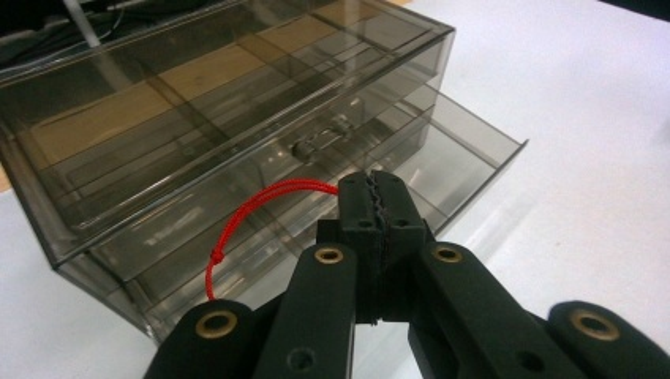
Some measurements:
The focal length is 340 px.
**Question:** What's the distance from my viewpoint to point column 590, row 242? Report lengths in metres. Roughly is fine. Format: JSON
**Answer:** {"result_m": 0.24}

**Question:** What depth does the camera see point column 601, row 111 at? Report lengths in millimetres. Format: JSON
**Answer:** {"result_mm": 328}

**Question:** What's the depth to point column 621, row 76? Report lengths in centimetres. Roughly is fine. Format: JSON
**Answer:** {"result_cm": 36}

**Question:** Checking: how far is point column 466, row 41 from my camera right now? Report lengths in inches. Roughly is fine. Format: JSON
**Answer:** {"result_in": 16}

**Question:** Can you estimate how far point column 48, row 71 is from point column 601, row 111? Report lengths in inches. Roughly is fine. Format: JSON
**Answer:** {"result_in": 17}

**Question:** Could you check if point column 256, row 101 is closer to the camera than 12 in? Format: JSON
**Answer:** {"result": true}

